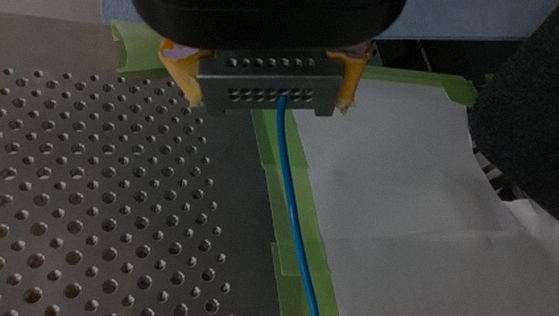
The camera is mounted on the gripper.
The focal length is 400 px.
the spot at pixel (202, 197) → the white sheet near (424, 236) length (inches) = 8.2
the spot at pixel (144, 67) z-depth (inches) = 13.7
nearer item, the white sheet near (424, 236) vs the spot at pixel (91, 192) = spot at pixel (91, 192)
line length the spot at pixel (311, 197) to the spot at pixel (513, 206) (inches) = 10.8
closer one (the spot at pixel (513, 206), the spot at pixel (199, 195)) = spot at pixel (199, 195)
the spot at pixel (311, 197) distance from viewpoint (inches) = 13.1
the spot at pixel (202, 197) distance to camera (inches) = 11.7
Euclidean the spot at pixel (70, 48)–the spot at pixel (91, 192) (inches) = 5.6
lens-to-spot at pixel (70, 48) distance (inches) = 13.3
